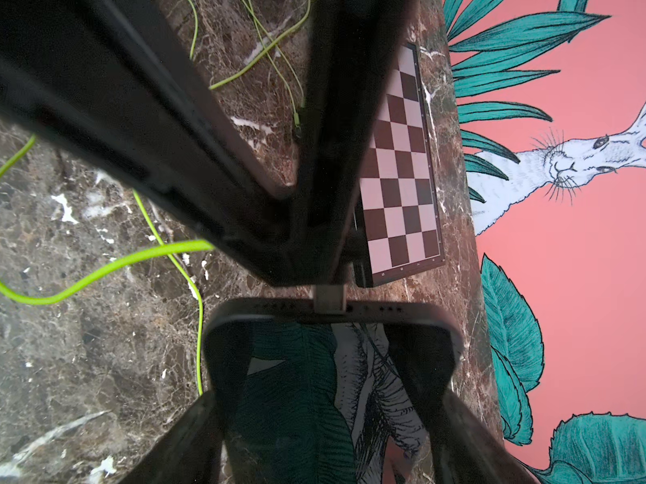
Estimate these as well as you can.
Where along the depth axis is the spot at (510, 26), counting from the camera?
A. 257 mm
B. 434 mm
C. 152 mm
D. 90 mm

B

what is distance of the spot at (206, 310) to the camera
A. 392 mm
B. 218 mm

B

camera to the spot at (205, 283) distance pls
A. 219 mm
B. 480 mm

A

